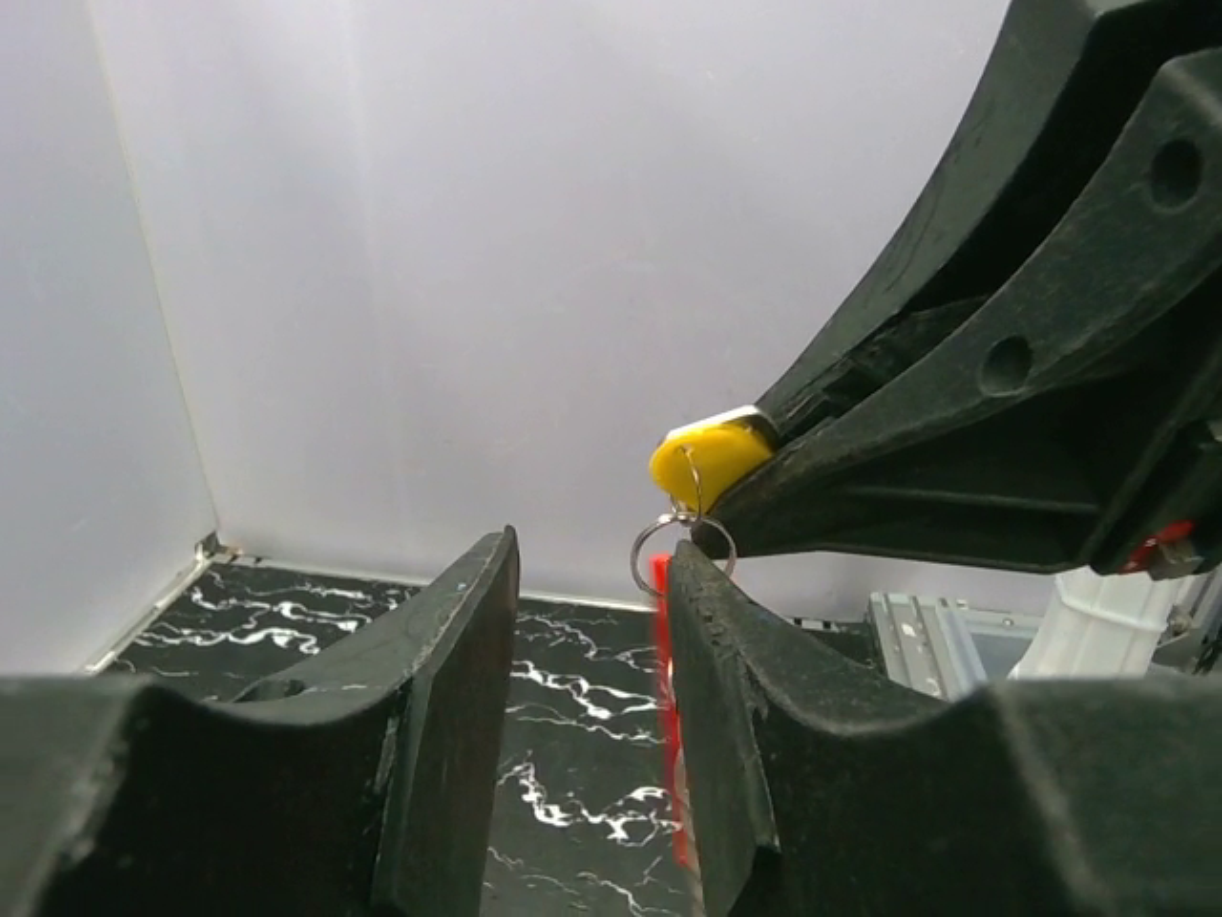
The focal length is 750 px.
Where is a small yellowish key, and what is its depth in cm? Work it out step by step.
Location: (711, 453)
Endpoints: (665, 490), (760, 411)
Apparent size = √((760 − 665)² + (490 − 411)²) = 124 px
Actual size ≈ 2.5 cm
Distance from the camera = focal length × actual size / apparent size = 750 × 2.5 / 124 = 15.1 cm
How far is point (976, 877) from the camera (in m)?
0.034
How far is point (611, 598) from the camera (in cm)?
81.4
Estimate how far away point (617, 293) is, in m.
0.651
